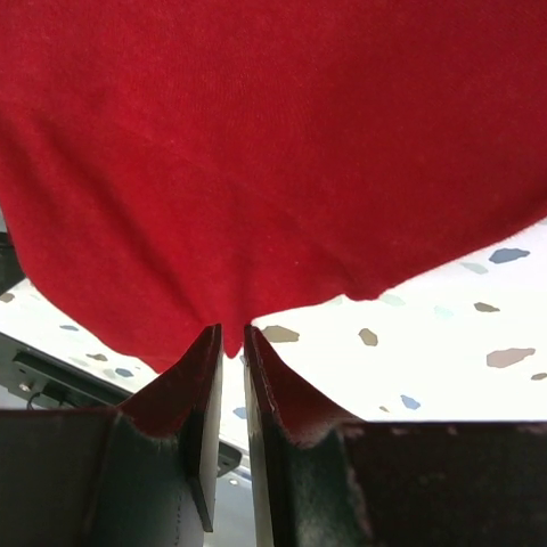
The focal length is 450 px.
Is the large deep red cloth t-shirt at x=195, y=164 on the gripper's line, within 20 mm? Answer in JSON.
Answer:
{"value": false}
